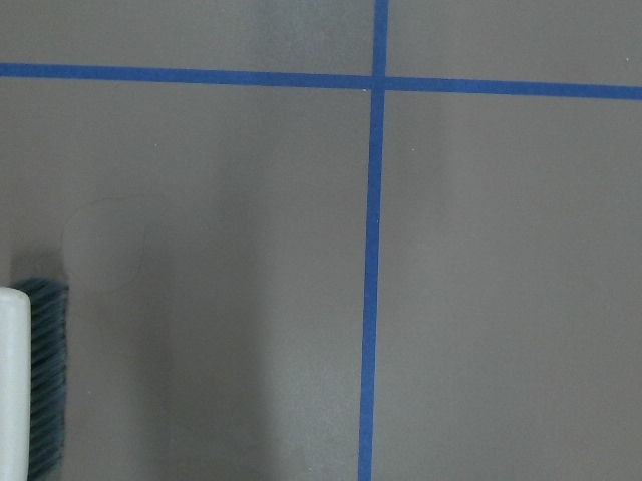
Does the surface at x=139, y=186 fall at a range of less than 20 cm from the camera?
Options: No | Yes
No

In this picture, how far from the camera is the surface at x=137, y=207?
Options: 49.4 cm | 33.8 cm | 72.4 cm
33.8 cm

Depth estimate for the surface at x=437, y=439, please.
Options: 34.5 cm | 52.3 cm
34.5 cm

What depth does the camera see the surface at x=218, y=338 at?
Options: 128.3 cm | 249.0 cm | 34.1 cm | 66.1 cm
34.1 cm

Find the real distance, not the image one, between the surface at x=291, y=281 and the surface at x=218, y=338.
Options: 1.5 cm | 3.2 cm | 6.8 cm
6.8 cm

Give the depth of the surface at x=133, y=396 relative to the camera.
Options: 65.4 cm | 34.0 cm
34.0 cm

